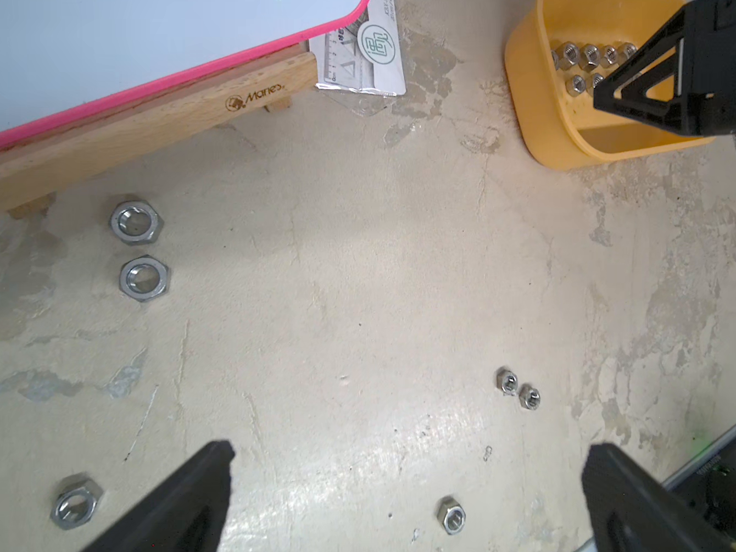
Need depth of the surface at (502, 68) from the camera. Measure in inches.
13.3 in
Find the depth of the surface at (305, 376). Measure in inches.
10.5 in
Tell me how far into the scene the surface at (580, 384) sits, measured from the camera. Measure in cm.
33.5 cm
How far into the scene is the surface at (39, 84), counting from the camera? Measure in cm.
17.9 cm
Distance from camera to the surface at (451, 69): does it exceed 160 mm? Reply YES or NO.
YES
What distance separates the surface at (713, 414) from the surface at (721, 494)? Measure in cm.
8.1 cm
